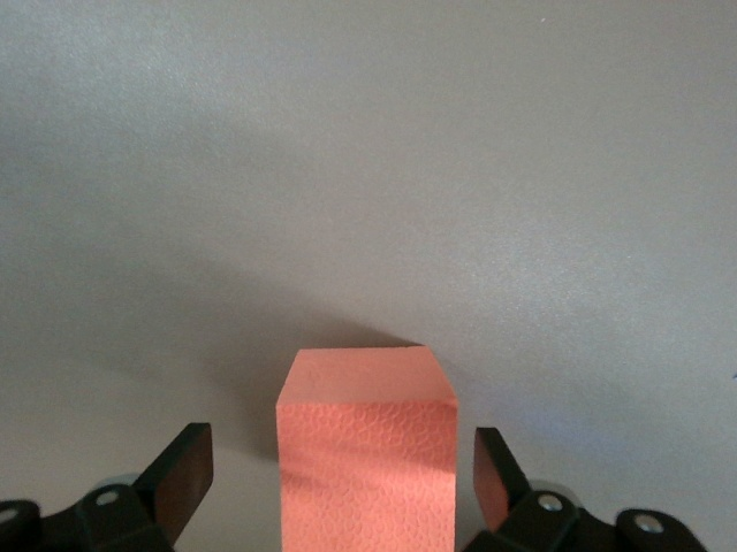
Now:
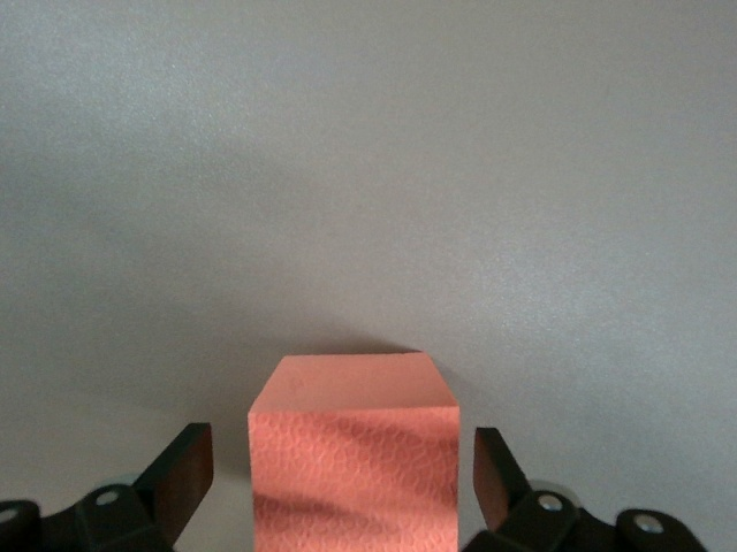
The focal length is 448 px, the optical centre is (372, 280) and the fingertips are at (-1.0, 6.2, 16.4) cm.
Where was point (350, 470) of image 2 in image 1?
[364, 453]
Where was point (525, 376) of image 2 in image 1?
[516, 367]
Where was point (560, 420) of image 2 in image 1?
[547, 406]
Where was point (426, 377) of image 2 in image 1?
[428, 370]
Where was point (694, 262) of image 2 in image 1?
[672, 265]
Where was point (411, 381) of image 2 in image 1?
[415, 373]
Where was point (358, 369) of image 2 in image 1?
[368, 363]
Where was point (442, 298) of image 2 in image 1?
[442, 297]
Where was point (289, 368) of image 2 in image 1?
[306, 361]
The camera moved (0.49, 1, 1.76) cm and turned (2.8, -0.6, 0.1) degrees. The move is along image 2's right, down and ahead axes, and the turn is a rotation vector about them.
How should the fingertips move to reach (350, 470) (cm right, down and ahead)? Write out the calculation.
In image 1: (364, 453)
Lens distortion: small
Corrected for the turn = (364, 453) rotated by (-2.8, 0.6, -0.1) degrees = (369, 479)
Shift in x = 369 − 350 = 19 px
Pixels from centre = 369 − 372 = -3 px
Depth = (focal length × move right − pixels from centre × move ahead) / shift = (448 × 0.49 − (-3) × 1.76) / 19 = (219.52 − (-5.28)) / 19 = 224.8 / 19 = 11.8 cm
Right of the camera = (x − centre x) × depth / focal length = (350 − 372) × 11.8 / 448 = -0.6 cm
Down from the camera = (y − centre y) × depth / focal length = (470 − 280) × 11.8 / 448 = 5.0 cm
From the fingertips = (right, down, depth) − fingertips = (-0.6, 5.0, 11.8) − (-1.0, 6.2, 16.4) = (0.4, -1.2, -4.6) cm
Is that point where the fingertips would close? maybe
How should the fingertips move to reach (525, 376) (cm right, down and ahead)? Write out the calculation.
In image 1: (516, 367)
Lens distortion: small
Corrected for the turn = (516, 367) rotated by (-2.8, 0.6, -0.1) degrees = (523, 390)
Shift in y = 390 − 376 = 14 px
Pixels from centre = 390 − 280 = 110 px
Depth = (focal length × move down − pixels from centre × move ahead) / shift = (448 × 1 − 110 × 1.76) / 14 = (448 − 193.6) / 14 = 254.4 / 14 = 18.2 cm
Right of the camera = (x − centre x) × depth / focal length = (525 − 372) × 18.2 / 448 = 6.2 cm
Down from the camera = (y − centre y) × depth / focal length = (376 − 280) × 18.2 / 448 = 3.9 cm
From the fingertips = (right, down, depth) − fingertips = (6.2, 3.9, 18.2) − (-1.0, 6.2, 16.4) = (7.2, -2.3, 1.8) cm
Is that point where the fingertips would close? no
